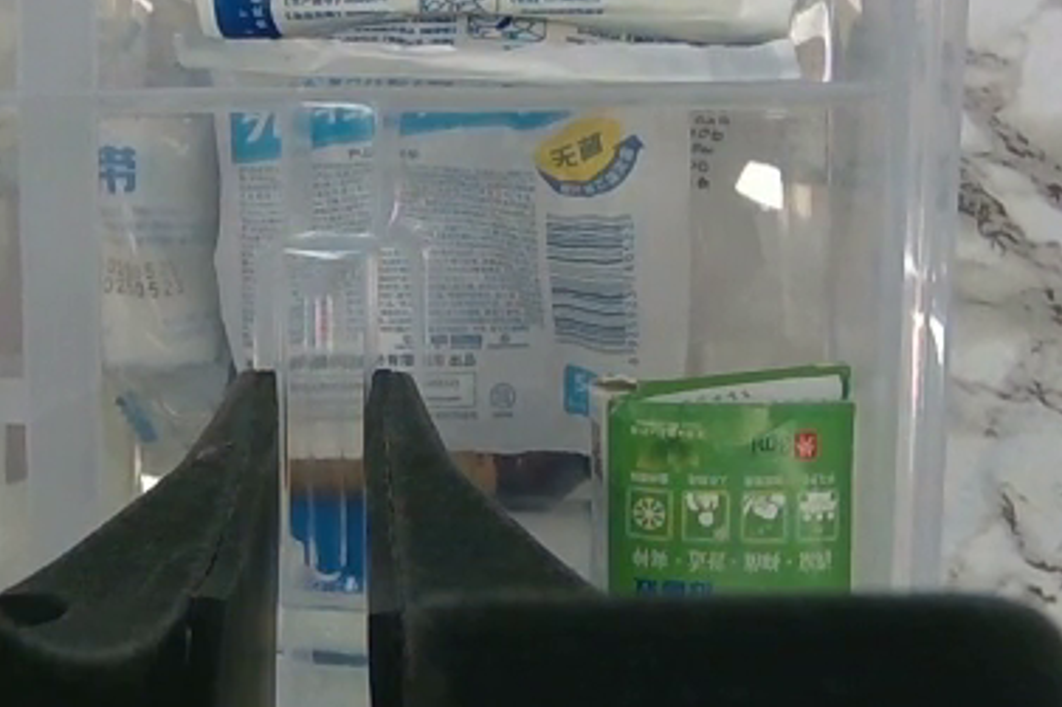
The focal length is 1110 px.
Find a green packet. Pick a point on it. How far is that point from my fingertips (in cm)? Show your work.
Where the fingertips would meet: pixel (334, 400), depth ≈ 14.9 cm
Green packet: pixel (731, 494), depth ≈ 14.8 cm
Forward = object depth − fingertip depth = 14.8 − 14.9 = -0.1 cm
Right of the fingertips ≈ 5.3 cm
Down from the fingertips ≈ 1.3 cm
Straight-line distance = √(forward² + right² + down²) = √((-0.1)² + 5.3² + 1.3²) = 5.5 cm
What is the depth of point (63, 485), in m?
0.164
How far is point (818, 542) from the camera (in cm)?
14.7
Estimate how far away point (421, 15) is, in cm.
15.3
